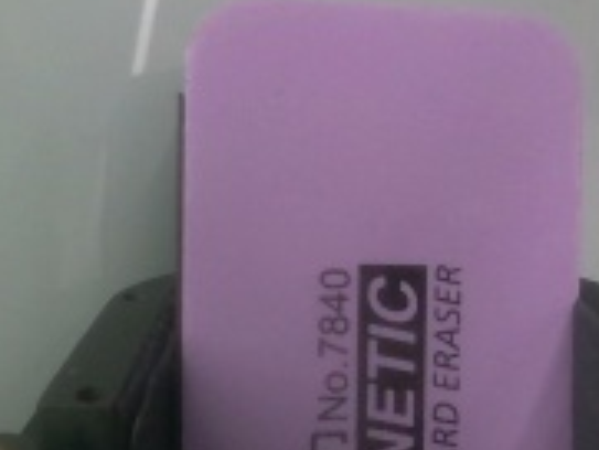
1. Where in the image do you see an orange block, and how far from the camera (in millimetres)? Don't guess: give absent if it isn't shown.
absent
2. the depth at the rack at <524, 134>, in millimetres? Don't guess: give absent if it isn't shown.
absent
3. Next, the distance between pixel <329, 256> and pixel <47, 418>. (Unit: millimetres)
34
